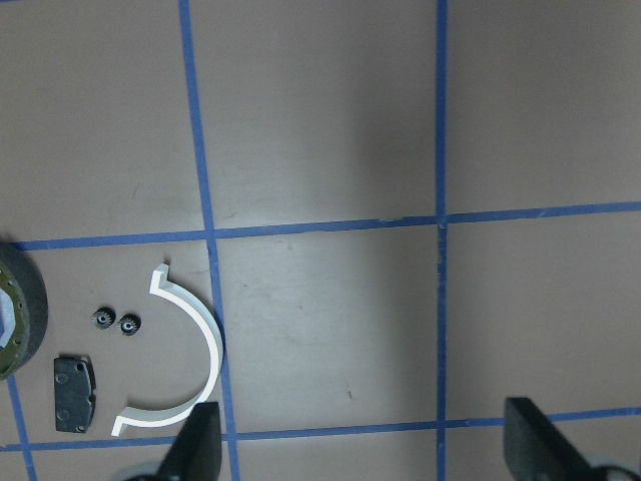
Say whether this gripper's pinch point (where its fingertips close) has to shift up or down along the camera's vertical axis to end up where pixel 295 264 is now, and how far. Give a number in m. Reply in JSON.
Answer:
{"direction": "up", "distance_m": 0.035}

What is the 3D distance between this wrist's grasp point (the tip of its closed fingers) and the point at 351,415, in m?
0.396

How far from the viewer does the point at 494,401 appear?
20.74 inches

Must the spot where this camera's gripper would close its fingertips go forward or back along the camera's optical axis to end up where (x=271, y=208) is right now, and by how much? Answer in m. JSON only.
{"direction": "forward", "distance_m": 0.317}

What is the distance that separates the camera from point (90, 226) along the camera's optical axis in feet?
1.578

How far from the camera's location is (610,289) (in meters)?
0.497

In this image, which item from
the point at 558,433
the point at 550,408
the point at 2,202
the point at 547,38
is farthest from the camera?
the point at 550,408

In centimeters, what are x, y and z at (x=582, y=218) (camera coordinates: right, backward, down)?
(26.8, -48.0, -2.4)

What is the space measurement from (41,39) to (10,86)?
5.6 cm

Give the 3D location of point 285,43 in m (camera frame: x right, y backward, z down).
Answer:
(-0.035, -0.441, -0.189)

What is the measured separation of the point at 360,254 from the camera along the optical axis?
48.8 centimetres

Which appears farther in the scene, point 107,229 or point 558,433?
point 107,229

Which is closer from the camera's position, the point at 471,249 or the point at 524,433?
the point at 524,433

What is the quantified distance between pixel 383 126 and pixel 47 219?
1.169ft

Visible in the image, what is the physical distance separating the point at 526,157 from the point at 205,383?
16.44 inches

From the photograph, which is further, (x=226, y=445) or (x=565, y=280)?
(x=226, y=445)

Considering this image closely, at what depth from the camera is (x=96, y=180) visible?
470 millimetres

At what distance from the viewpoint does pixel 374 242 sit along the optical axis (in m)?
0.485

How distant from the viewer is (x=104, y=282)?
1.622ft

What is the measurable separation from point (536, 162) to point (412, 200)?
129 mm

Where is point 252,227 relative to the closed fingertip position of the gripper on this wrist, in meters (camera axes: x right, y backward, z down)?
(-0.085, -0.321, -0.072)

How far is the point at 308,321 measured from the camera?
1.656 ft

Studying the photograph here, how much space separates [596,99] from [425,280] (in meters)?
0.243

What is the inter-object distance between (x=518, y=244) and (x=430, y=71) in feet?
0.650

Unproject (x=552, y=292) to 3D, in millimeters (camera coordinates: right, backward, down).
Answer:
(245, -497, 53)

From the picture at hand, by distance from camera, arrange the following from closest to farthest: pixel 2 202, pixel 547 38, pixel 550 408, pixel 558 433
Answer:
pixel 558 433 < pixel 547 38 < pixel 2 202 < pixel 550 408

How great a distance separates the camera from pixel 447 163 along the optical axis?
0.467 m
